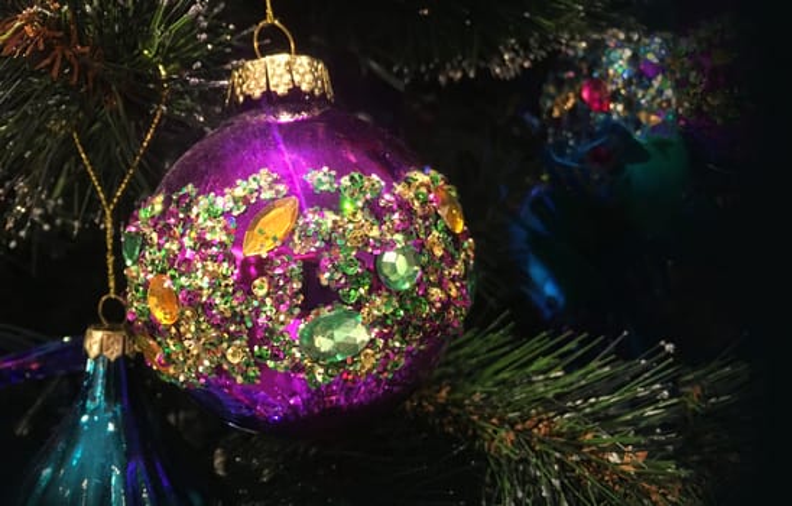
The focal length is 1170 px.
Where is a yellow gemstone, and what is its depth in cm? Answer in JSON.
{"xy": [270, 226], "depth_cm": 26.2}
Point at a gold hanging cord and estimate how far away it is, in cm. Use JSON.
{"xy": [116, 195], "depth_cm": 30.1}
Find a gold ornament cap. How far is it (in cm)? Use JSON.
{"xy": [279, 73], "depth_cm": 27.9}
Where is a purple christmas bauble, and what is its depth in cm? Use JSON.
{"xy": [298, 269], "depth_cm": 26.0}
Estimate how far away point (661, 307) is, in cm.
33.0
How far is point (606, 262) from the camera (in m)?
0.338
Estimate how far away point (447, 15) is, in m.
0.343
